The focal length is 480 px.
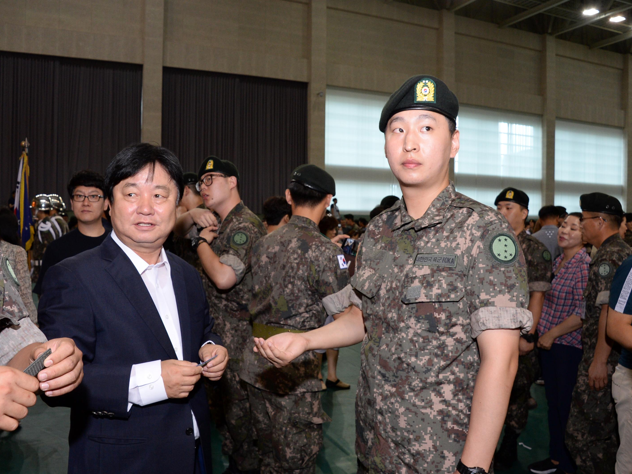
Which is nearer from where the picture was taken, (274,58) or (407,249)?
(407,249)

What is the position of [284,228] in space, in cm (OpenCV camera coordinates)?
(-18, -5, 275)

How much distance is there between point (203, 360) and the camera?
5.40ft

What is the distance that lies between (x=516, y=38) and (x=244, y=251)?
647 inches

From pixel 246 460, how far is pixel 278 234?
1556 millimetres

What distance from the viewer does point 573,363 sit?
3437mm

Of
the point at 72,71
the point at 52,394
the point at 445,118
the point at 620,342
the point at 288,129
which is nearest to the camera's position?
the point at 52,394

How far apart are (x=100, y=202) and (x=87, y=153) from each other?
1035cm

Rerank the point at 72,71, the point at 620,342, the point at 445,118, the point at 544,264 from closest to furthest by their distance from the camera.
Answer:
the point at 445,118
the point at 620,342
the point at 544,264
the point at 72,71

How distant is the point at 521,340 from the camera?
3.39m

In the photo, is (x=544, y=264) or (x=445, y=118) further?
(x=544, y=264)

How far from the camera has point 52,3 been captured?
36.7 feet

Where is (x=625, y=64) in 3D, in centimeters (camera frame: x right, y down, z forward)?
(1166, -649, 1835)

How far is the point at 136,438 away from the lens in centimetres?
147

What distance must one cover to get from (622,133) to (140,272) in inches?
839

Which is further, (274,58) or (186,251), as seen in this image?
(274,58)

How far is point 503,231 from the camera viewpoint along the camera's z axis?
1355 millimetres

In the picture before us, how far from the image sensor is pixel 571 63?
683 inches

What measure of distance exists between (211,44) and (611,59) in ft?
48.9

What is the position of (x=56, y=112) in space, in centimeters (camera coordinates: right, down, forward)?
(-659, -315, 1201)

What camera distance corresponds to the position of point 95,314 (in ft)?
4.80

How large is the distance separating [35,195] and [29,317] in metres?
11.9

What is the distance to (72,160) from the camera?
12.1 metres
